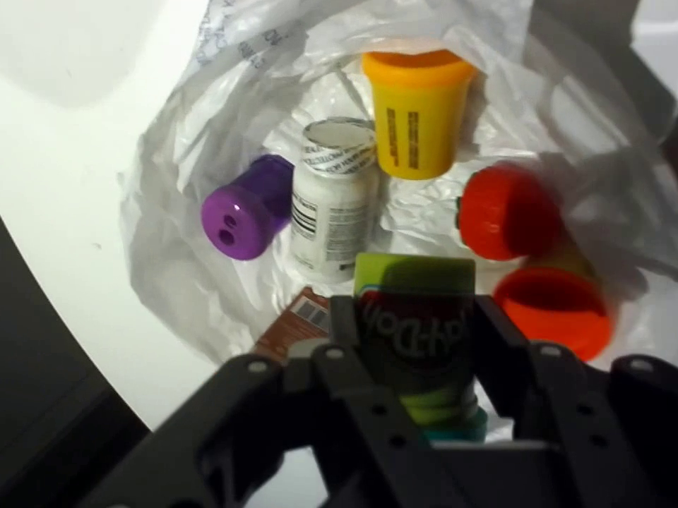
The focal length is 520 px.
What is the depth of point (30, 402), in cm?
213.0
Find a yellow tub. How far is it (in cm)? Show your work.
Pixel: (419, 126)
Opposite edges: (418, 54), (422, 179)
Size in pixels = √((422 − 418)² + (179 − 54)²) = 125 px
Actual size ≈ 5.7 cm
Distance from the camera = focal length × actual size ÷ size in pixels = 520 × 5.7 ÷ 125 = 23.7 cm
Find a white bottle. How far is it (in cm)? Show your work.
Pixel: (335, 205)
Opposite edges: (324, 282), (343, 117)
Size in pixels = √((343 − 324)² + (282 − 117)²) = 166 px
Actual size ≈ 9.1 cm
Distance from the camera = focal length × actual size ÷ size in pixels = 520 × 9.1 ÷ 166 = 28.5 cm
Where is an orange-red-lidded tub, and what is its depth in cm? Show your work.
Pixel: (559, 318)
Opposite edges: (526, 261), (599, 352)
Size in pixels = √((599 − 526)² + (352 − 261)²) = 117 px
Actual size ≈ 5.0 cm
Distance from the camera = focal length × actual size ÷ size in pixels = 520 × 5.0 ÷ 117 = 22.2 cm
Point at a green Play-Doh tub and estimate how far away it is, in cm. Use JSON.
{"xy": [390, 272], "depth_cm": 15.9}
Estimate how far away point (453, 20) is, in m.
0.167
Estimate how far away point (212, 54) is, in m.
0.195
